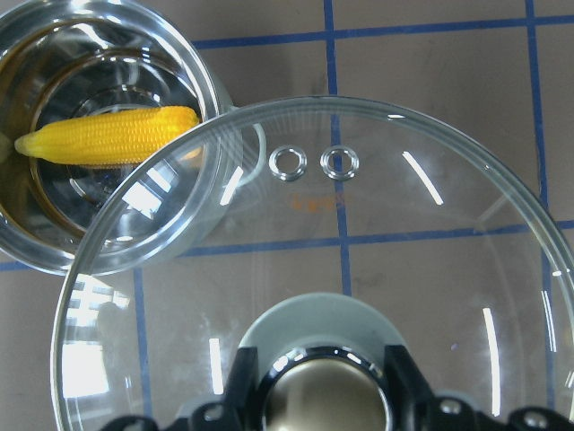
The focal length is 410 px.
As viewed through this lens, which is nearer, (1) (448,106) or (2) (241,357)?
(2) (241,357)

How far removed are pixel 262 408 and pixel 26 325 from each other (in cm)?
47.3

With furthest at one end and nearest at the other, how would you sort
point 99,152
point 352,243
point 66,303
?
point 352,243 > point 99,152 > point 66,303

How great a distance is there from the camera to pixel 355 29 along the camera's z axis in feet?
1.558

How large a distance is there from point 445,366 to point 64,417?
37.0 centimetres

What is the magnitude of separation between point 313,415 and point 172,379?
12.6 cm

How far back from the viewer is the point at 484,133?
1.567 feet

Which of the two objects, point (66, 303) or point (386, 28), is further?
point (386, 28)

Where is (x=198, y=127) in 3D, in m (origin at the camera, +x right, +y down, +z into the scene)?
(-0.045, -0.041, 0.199)

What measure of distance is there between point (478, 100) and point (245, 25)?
281 millimetres

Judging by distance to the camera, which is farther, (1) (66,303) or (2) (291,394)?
(1) (66,303)

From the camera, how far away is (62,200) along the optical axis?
1.405 feet

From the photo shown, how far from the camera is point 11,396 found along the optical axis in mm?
485

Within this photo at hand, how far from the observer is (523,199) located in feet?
0.651

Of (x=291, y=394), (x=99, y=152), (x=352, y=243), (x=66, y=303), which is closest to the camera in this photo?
(x=291, y=394)

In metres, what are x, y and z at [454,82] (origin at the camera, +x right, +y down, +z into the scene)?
(0.186, -0.150, 0.476)

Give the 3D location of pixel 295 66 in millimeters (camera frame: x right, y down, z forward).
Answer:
(4, -167, 476)

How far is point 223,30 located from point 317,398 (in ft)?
1.465

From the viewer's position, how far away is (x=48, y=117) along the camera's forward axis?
42.0 cm

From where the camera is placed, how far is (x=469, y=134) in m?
0.478

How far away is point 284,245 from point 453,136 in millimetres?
245

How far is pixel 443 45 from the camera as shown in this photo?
475mm

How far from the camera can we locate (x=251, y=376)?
0.412 feet
